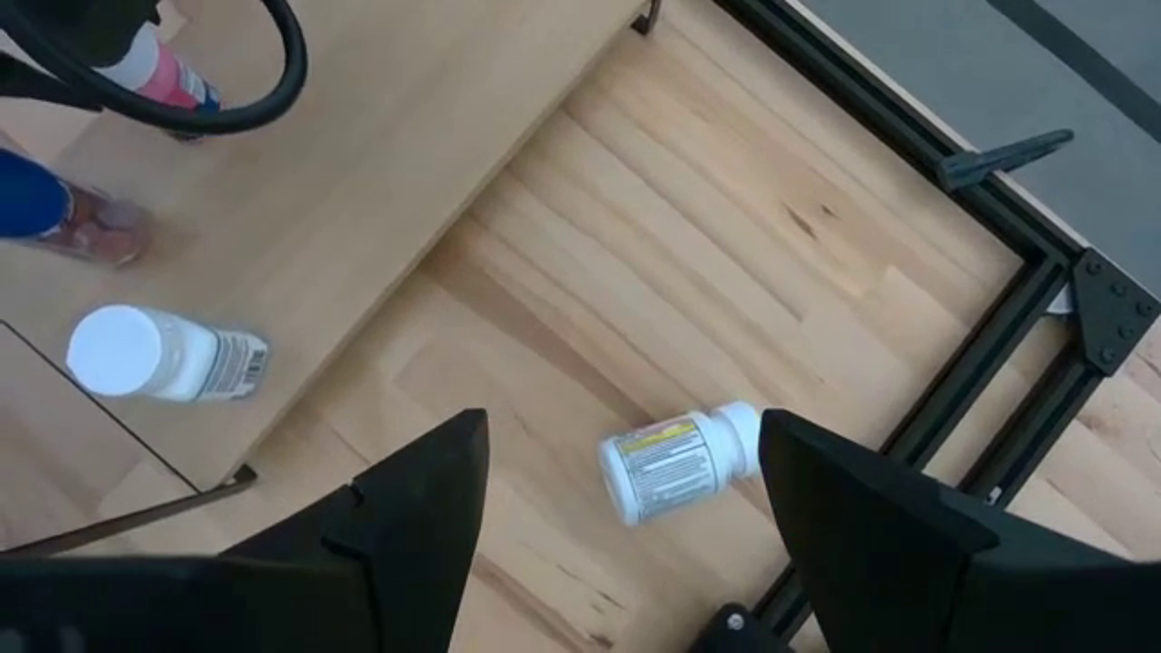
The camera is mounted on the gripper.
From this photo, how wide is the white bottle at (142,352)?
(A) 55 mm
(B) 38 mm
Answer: B
